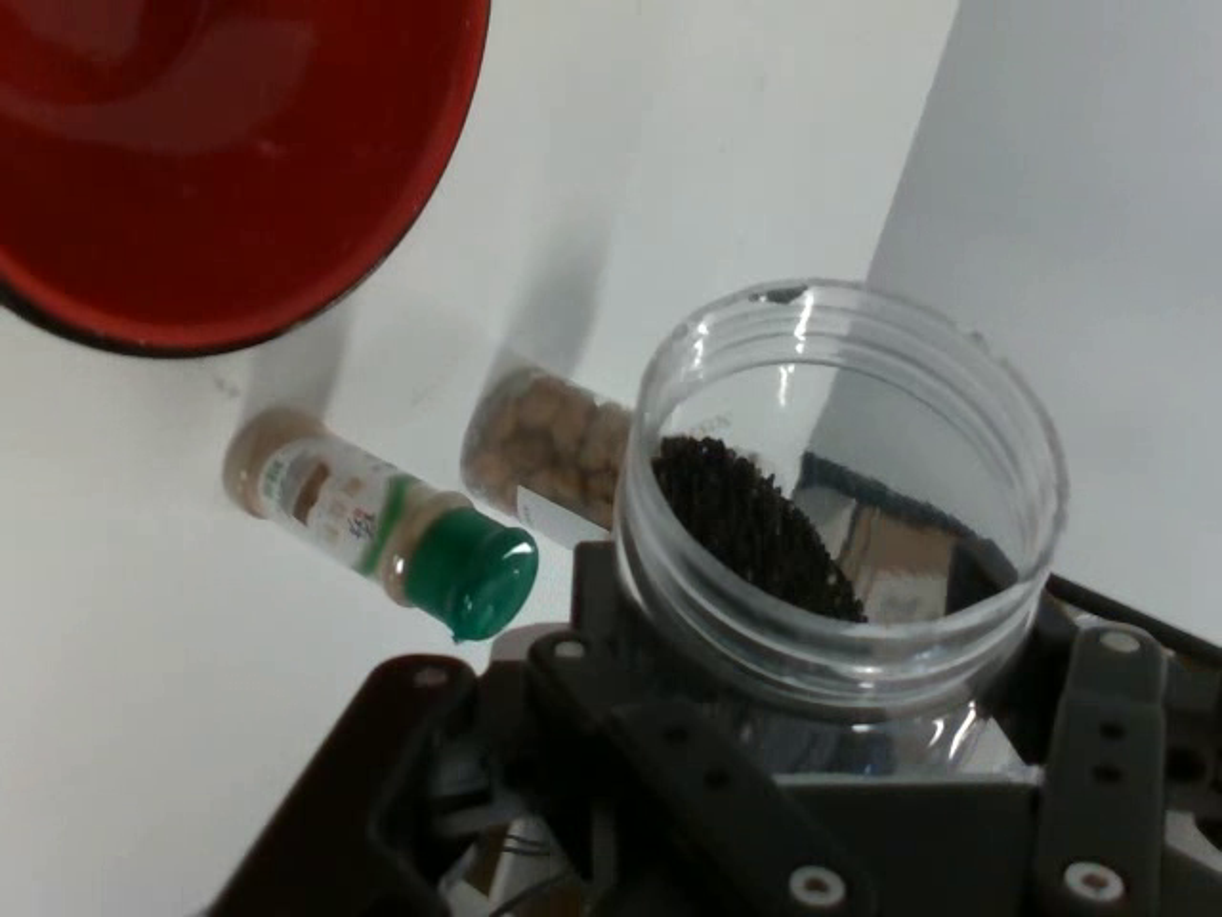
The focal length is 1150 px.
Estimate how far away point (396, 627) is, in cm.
48.9
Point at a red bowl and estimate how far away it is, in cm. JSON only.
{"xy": [210, 174], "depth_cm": 29.4}
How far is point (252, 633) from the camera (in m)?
0.412
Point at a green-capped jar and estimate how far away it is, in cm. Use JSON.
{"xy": [394, 533], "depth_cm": 33.9}
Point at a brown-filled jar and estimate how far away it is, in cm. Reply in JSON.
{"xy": [554, 447], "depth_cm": 46.1}
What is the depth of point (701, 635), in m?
0.154
